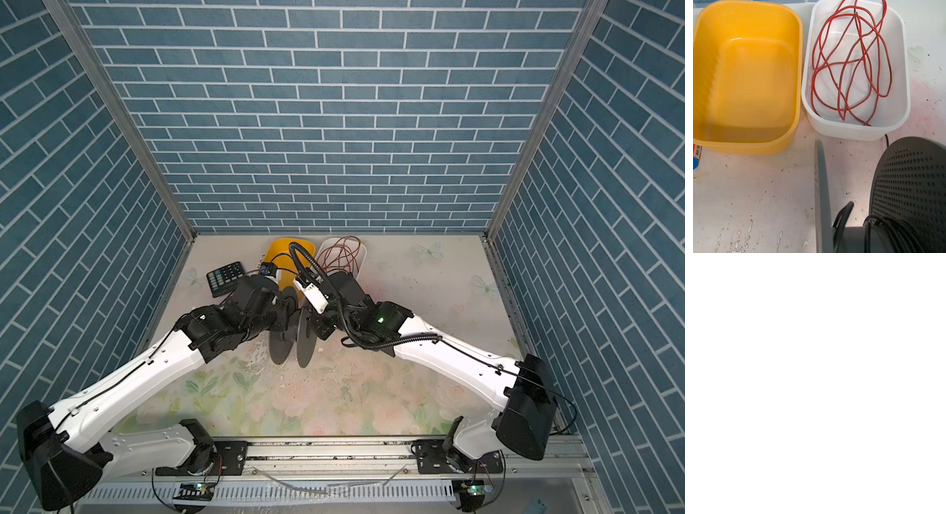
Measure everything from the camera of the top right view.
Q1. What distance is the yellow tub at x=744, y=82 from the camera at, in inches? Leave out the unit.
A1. 14.9

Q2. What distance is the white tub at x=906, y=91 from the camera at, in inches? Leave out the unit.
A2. 12.5

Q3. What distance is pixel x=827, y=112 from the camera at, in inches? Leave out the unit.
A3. 14.3

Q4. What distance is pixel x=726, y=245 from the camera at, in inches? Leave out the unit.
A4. 10.5

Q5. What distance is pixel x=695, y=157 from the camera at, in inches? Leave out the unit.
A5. 12.1

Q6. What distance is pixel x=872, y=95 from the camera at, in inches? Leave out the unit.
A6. 15.2

